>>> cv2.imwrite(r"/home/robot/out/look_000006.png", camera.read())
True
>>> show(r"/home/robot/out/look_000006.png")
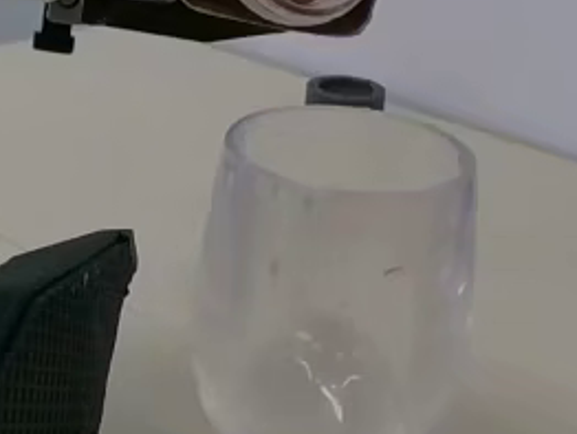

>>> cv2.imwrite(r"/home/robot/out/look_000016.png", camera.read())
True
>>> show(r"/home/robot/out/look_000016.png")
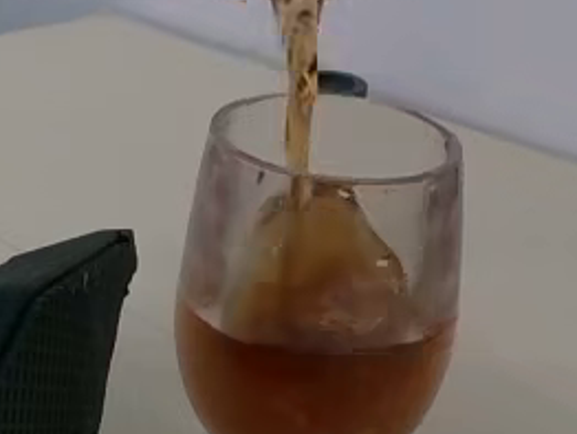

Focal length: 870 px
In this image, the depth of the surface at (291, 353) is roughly 180 mm.
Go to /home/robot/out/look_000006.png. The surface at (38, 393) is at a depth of 75 mm.
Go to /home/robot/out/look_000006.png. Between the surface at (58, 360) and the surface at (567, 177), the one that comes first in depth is the surface at (58, 360).
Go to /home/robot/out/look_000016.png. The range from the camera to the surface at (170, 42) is 817 mm.
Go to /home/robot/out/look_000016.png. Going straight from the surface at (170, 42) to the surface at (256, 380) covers 672 mm.
